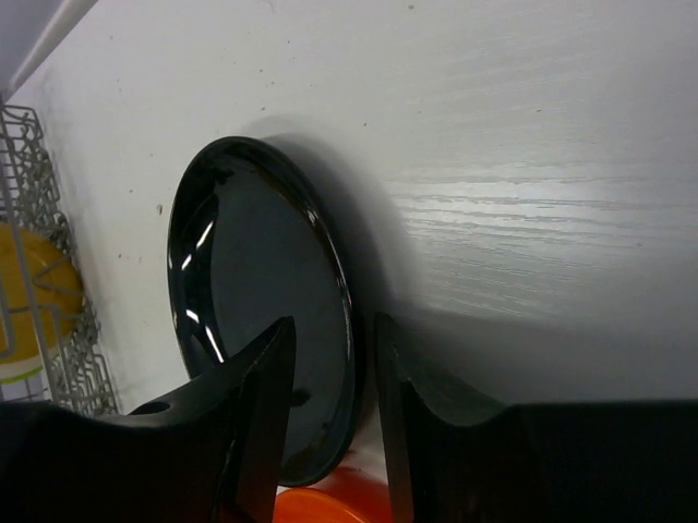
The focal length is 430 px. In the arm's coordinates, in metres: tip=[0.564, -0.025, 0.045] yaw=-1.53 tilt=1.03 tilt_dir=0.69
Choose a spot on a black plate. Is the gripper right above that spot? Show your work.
Black plate: pixel (251, 316)
Spot straight below the gripper: (343, 318)
Gap right in the picture ≈ -0.064 m
Gap up in the picture ≈ -0.009 m
Picture right, in the arm's axes = (cos(yaw), sin(yaw)) = (cos(-1.53), sin(-1.53)) = (0.041, -0.999)
Picture up, in the arm's axes = (-sin(yaw), cos(yaw)) = (0.999, 0.041)
Move = gap right × picture right + gap up × picture up = -0.064 × (0.041, -0.999) + (-0.009) × (0.999, 0.041) = (-0.012, 0.064) m
Target = tip + move = (0.564, -0.025) + (-0.012, 0.064) = (0.552, 0.039) m
Distance to move = √((-0.012)² + 0.064²) = 0.065 m
Lined up (within 0.02 m)? 0.065 ≥ 0.02, so no
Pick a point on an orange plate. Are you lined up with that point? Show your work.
Orange plate: pixel (316, 507)
Spot straight below the gripper: (343, 318)
Gap right in the picture ≈ -0.012 m
Gap up in the picture ≈ -0.077 m
Picture right, in the arm's axes = (cos(yaw), sin(yaw)) = (cos(-1.53), sin(-1.53)) = (0.041, -0.999)
Picture up, in the arm's axes = (-sin(yaw), cos(yaw)) = (0.999, 0.041)
Move = gap right × picture right + gap up × picture up = -0.012 × (0.041, -0.999) + (-0.077) × (0.999, 0.041) = (-0.077, 0.009) m
Target = tip + move = (0.564, -0.025) + (-0.077, 0.009) = (0.487, -0.016) m
Distance to move = √((-0.077)² + 0.009²) = 0.078 m
Lined up (within 0.02 m)? 0.078 ≥ 0.02, so no
